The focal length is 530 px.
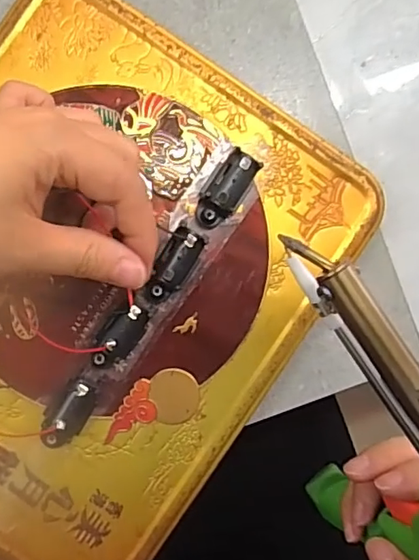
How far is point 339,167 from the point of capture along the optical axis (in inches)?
10.00

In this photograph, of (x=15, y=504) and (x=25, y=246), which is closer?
(x=25, y=246)

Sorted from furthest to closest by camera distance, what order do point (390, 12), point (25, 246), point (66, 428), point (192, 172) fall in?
point (390, 12) → point (192, 172) → point (66, 428) → point (25, 246)

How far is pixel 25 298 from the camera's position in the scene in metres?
0.228

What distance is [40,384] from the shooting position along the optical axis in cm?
22.9

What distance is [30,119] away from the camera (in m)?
0.170

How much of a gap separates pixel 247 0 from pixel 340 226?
0.385ft

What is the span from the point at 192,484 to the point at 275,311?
0.086 metres

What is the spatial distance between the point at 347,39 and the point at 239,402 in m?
0.180

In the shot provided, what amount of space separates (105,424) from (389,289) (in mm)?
150

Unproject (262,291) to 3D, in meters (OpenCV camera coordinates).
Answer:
(0.022, 0.006, 0.246)

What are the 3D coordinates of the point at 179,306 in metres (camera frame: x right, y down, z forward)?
(-0.014, 0.012, 0.240)

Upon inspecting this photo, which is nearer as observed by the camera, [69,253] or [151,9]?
[69,253]

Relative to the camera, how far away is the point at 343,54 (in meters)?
0.270

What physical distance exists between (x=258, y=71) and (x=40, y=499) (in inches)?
8.77

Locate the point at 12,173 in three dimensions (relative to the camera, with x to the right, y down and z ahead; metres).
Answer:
(-0.064, -0.034, 0.165)

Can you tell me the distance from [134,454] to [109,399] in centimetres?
2.7

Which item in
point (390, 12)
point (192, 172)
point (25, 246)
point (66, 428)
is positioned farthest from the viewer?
point (390, 12)

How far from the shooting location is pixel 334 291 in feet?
0.618

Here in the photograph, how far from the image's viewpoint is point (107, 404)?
0.767 ft

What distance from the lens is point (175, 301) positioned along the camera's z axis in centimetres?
23.9

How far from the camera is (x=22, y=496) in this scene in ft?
0.742

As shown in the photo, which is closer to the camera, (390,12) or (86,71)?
(86,71)
